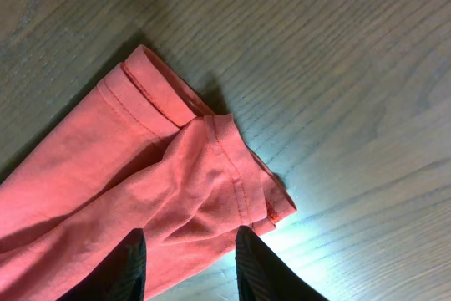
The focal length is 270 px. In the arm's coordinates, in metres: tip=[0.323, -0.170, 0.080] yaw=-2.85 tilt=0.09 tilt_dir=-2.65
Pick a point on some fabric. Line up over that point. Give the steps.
Fabric: at (145, 164)
Spot straight below the gripper: (178, 155)
Offset right in the picture ≈ -0.022 m
Offset up in the picture ≈ -0.011 m
Picture right, in the arm's axes = (cos(yaw), sin(yaw)) = (cos(-2.85), sin(-2.85)) = (-0.958, -0.287)
Picture up, in the arm's axes = (-sin(yaw), cos(yaw)) = (0.287, -0.958)
Move = offset right × picture right + offset up × picture up = -0.022 × (-0.958, -0.287) + (-0.011) × (0.287, -0.958) = (0.018, 0.017) m
New position = tip + move = (0.323, -0.170) + (0.018, 0.017) = (0.341, -0.153) m
Distance to move = √(0.018² + 0.017²) = 0.025 m
Lined up already (within 0.02 m)? 0.025 ≥ 0.02, so no
